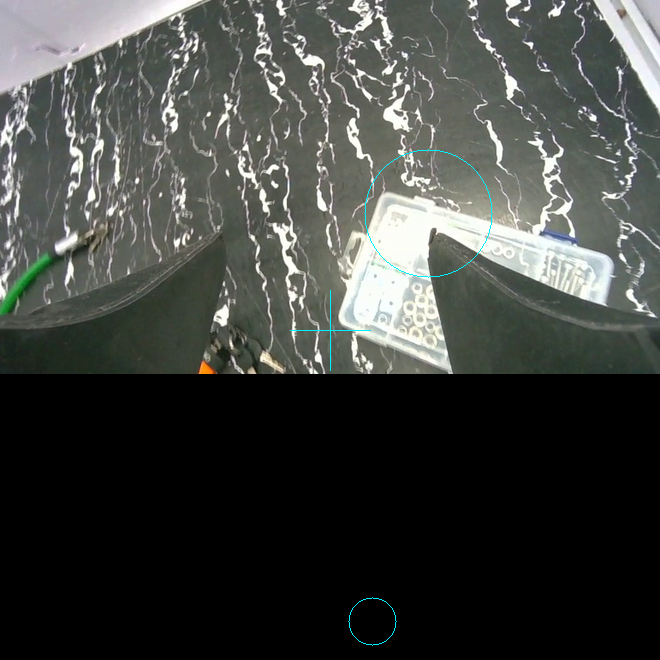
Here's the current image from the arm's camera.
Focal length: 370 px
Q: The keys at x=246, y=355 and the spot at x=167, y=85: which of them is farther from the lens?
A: spot at x=167, y=85
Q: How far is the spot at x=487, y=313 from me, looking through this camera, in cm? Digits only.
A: 9.2
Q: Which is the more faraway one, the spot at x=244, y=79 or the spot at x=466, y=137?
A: spot at x=244, y=79
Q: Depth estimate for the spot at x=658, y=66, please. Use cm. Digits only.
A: 36.5
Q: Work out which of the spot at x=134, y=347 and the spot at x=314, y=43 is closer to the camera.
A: spot at x=134, y=347
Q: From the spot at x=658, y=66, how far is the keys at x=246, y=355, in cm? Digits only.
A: 51.8
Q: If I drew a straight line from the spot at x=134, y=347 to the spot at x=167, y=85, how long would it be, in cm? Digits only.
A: 53.9
